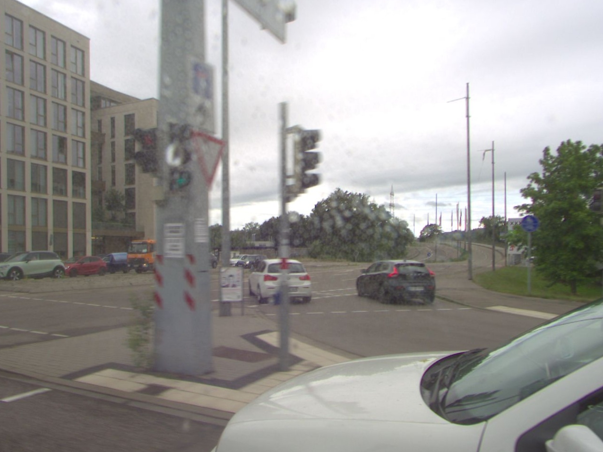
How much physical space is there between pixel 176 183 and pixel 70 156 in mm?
53318

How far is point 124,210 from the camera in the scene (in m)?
64.3

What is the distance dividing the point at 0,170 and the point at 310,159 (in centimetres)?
4861

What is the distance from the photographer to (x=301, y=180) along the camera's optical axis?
5997 millimetres

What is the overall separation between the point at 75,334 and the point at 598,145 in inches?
1114

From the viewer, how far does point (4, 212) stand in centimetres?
4393

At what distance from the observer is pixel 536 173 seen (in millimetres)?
29331

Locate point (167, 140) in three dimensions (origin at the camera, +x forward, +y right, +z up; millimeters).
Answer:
(5487, -1612, 981)

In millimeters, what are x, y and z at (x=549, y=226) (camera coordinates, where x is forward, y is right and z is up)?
(28365, 14117, -90)

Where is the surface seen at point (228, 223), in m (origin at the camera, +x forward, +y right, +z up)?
(12.11, -1.96, 0.07)

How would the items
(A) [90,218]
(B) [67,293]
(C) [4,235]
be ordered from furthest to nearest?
(A) [90,218], (C) [4,235], (B) [67,293]

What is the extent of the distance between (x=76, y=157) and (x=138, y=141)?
53.8m

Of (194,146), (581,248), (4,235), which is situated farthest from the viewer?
(4,235)

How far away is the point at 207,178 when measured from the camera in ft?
19.8

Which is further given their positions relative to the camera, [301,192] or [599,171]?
[599,171]

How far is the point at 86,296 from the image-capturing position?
15.9 m

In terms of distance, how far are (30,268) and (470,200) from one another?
1007 inches

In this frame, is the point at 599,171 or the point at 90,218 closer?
the point at 599,171

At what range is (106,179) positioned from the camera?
2727 inches

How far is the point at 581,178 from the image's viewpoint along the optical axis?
2645cm

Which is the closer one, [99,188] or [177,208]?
[177,208]

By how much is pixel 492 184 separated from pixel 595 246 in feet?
60.8

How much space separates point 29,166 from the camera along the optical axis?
46.8 m
